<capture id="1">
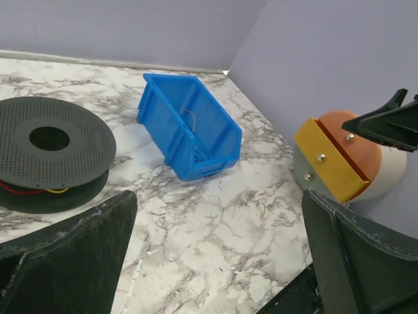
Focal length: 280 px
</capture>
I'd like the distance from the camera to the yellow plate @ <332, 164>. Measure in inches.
The estimated depth of the yellow plate @ <332, 164> from the camera is 26.1 inches.
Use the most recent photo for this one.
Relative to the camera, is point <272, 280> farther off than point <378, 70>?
nope
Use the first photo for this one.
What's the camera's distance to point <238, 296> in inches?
The depth of point <238, 296> is 19.1 inches.
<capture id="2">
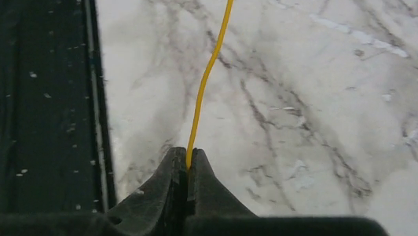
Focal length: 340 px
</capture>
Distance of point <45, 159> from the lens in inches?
From the viewpoint of this photo, point <45, 159> is 6.8 inches away.
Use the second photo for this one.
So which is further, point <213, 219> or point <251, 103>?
Measured from the camera, the farther of point <213, 219> and point <251, 103> is point <251, 103>.
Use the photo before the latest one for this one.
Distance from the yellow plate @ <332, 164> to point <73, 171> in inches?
A straight line from point <73, 171> to the yellow plate @ <332, 164> would be 21.6 inches long.
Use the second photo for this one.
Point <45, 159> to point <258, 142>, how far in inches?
Taking depth into account, point <45, 159> and point <258, 142> are 4.3 inches apart.
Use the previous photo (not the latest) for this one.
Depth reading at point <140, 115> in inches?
The estimated depth of point <140, 115> from the camera is 26.7 inches.
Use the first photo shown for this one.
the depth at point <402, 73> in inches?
The camera is separated from point <402, 73> by 28.2 inches.
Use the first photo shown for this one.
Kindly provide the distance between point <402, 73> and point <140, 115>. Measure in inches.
Point <140, 115> lies at a distance from point <402, 73> of about 27.3 inches.
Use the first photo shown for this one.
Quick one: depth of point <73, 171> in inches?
As far as I can tell, point <73, 171> is 17.4 inches from the camera.
